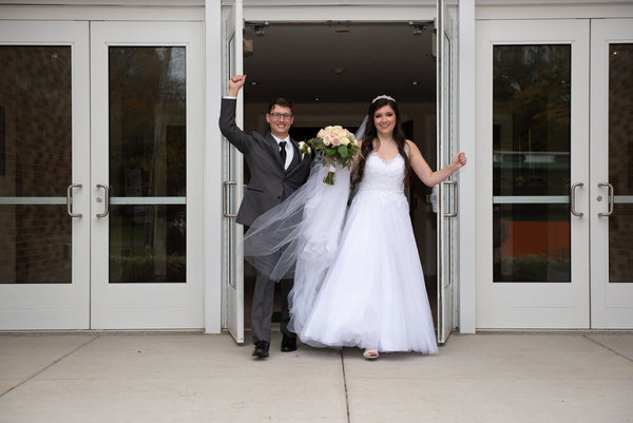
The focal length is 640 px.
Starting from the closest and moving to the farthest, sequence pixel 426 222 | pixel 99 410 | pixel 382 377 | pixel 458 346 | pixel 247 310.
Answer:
1. pixel 99 410
2. pixel 382 377
3. pixel 458 346
4. pixel 247 310
5. pixel 426 222

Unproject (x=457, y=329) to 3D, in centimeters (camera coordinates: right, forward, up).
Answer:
(106, 484, -89)

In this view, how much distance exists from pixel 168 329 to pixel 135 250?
0.64 m

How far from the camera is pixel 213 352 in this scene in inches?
164

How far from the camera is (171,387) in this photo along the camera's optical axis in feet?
11.1

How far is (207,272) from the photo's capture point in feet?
15.6

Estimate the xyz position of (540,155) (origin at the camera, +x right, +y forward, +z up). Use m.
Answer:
(1.67, 4.80, 0.42)

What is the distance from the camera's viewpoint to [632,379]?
3.53 meters

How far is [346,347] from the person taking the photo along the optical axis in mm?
4352

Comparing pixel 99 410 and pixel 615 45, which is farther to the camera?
pixel 615 45

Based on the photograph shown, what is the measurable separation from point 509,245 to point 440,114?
3.97 feet

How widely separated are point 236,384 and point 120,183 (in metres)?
2.05

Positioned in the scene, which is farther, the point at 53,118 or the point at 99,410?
the point at 53,118

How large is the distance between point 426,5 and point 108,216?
2.84 metres

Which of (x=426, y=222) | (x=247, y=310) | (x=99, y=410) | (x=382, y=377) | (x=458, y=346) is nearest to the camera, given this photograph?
(x=99, y=410)

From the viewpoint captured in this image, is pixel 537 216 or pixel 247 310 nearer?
pixel 537 216

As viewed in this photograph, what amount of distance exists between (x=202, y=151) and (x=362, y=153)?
1.27 metres

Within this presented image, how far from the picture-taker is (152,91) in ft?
15.8

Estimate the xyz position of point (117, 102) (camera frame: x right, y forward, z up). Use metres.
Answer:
(-1.49, 4.81, 0.81)

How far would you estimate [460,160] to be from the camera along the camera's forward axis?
4051 millimetres

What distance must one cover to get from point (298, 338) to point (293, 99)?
6.04 metres

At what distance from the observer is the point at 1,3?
474cm

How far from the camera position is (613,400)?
3156 millimetres
